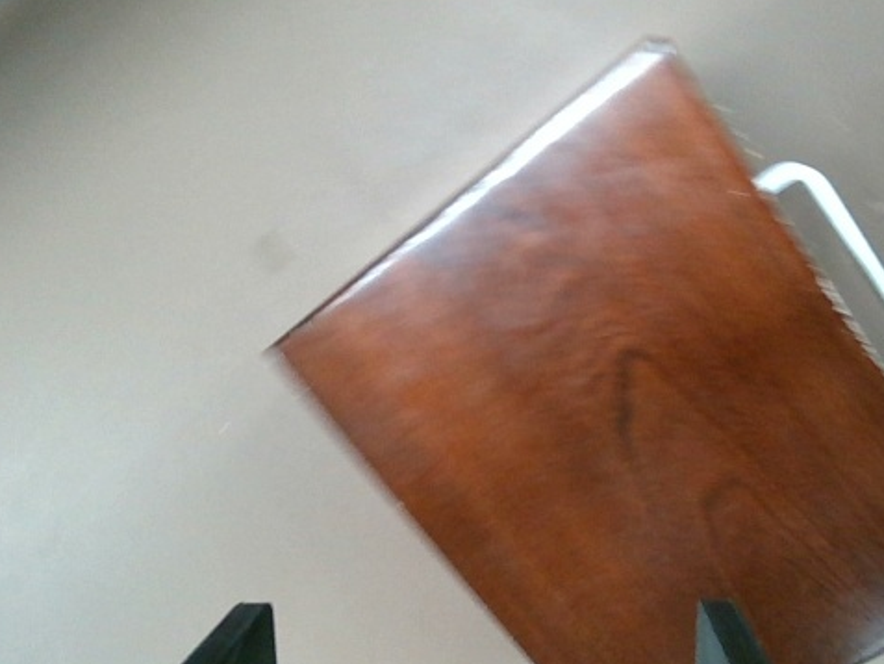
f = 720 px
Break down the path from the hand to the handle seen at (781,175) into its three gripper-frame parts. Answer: right by 14 cm; up by 14 cm; forward by 23 cm
